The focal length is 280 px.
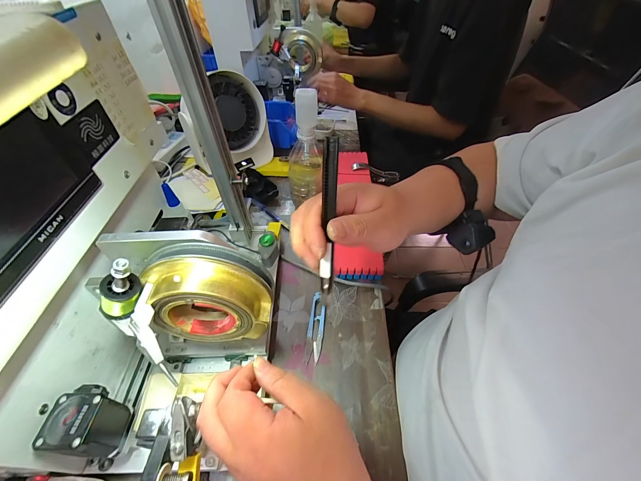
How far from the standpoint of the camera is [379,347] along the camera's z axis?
15.13 inches

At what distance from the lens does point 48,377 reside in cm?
25.5

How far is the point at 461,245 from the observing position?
31.6cm

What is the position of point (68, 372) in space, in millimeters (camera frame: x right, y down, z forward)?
(-245, 129, 274)

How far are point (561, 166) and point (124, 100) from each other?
1.448ft

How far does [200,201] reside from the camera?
1.750 ft

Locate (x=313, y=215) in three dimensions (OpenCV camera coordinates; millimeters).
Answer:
(-5, -19, 211)

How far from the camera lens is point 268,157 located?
0.68 metres

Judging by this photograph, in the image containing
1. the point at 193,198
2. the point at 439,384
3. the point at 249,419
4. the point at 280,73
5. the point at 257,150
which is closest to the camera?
the point at 249,419

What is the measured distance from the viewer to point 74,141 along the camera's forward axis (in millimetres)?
242

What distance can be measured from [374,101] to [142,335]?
0.69 metres

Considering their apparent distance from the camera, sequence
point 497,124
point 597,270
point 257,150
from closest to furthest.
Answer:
1. point 597,270
2. point 257,150
3. point 497,124

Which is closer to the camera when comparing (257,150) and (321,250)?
(321,250)

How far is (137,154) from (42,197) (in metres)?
0.12

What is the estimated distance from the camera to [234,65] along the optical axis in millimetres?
757

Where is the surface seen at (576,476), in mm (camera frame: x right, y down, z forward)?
(158, 146, 174)

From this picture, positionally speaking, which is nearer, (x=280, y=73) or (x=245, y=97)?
(x=245, y=97)

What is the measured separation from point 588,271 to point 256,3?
2.794ft

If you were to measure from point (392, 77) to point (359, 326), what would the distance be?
990 millimetres

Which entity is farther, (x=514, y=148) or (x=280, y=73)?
(x=280, y=73)

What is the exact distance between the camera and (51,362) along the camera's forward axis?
0.845ft

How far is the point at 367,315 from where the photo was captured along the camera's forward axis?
1.353 feet

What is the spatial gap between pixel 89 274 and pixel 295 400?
256mm
